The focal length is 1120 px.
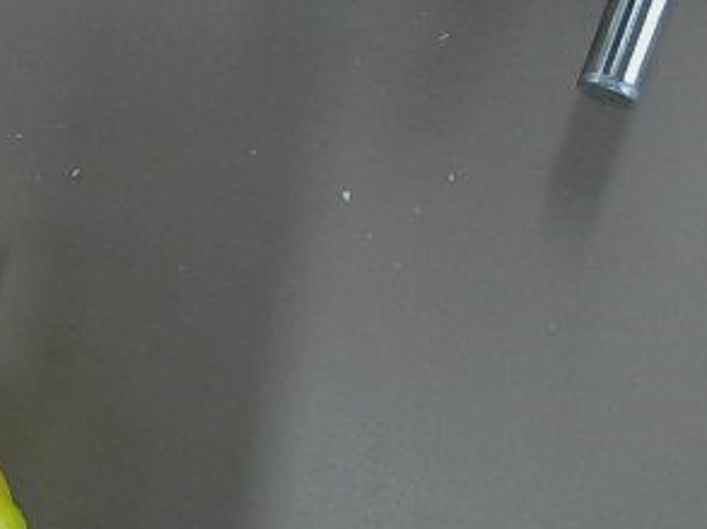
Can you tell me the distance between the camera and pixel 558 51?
0.38 m

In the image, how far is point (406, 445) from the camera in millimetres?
396

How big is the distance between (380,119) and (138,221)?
0.09m

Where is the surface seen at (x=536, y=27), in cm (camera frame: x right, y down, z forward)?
(6.4, -8.2, 38.4)

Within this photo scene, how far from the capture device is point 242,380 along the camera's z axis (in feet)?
1.30

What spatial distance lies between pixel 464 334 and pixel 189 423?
0.333 feet

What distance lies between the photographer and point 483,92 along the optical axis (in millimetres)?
387

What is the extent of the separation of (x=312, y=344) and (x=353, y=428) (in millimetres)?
32

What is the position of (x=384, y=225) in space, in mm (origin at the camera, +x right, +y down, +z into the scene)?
(11, -14, 391)

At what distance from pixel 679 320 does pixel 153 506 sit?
0.19m

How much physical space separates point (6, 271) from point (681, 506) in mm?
248

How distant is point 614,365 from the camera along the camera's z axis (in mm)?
391

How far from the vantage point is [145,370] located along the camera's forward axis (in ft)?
1.31

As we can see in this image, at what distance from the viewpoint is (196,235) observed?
394 millimetres

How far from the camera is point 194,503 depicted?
0.40 m

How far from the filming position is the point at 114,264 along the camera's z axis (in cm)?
39.6

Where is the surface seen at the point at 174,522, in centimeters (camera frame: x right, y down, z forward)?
(-6.3, 9.0, 40.1)

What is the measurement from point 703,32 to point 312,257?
156 millimetres
